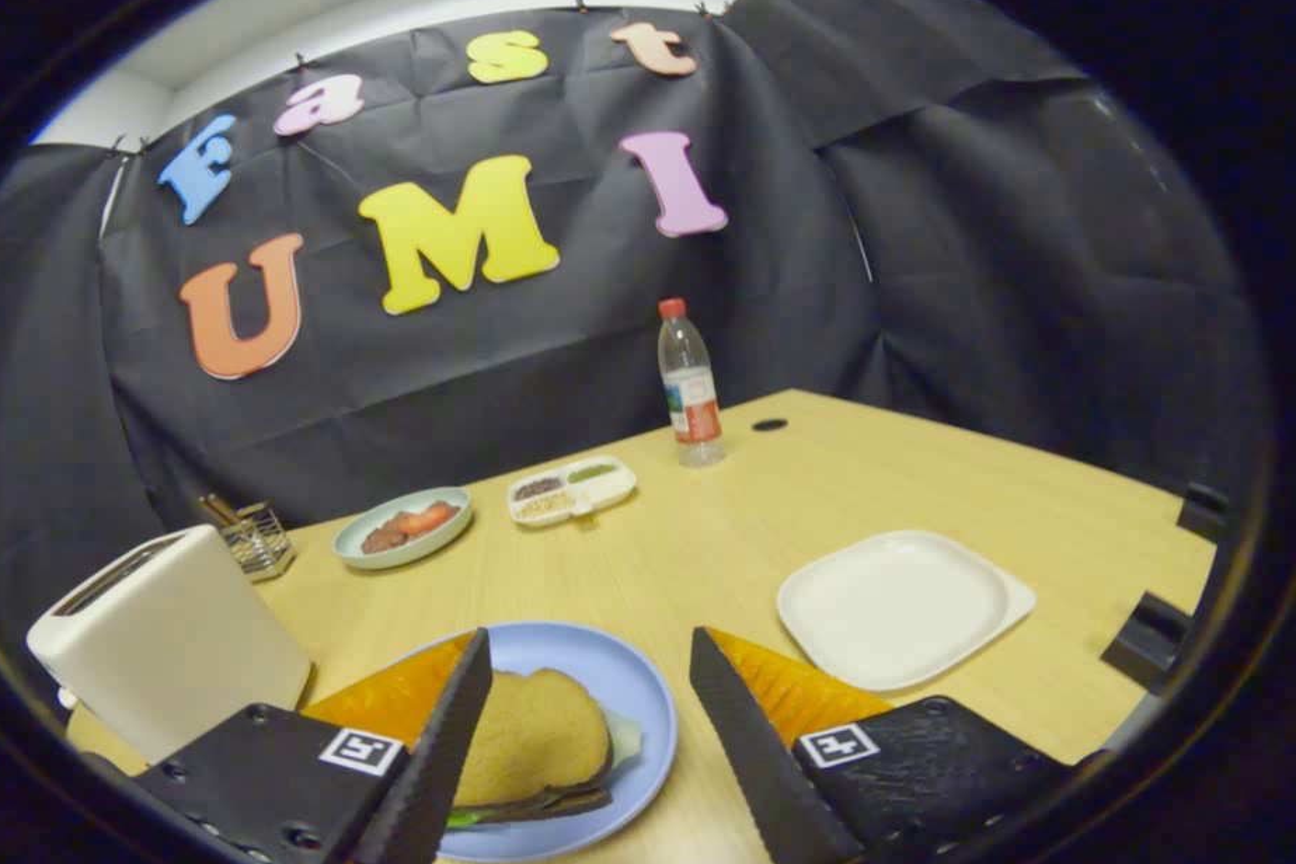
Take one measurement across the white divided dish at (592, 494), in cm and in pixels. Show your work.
Real size: about 16.6 cm
Edge pixels: (510, 510), (631, 471)
Size in the image = sqrt((631 - 510)^2 + (510 - 471)^2) = 127 px
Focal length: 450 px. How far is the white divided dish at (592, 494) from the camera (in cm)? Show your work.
Depth = focal length * real size / size in the image = 450 * 16.6 / 127 = 58.8 cm
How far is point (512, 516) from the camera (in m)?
0.533
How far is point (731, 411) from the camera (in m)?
0.876
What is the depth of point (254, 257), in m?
0.687
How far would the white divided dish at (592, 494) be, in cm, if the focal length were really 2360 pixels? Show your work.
Depth = focal length * real size / size in the image = 2360 * 16.6 / 127 = 308.5 cm
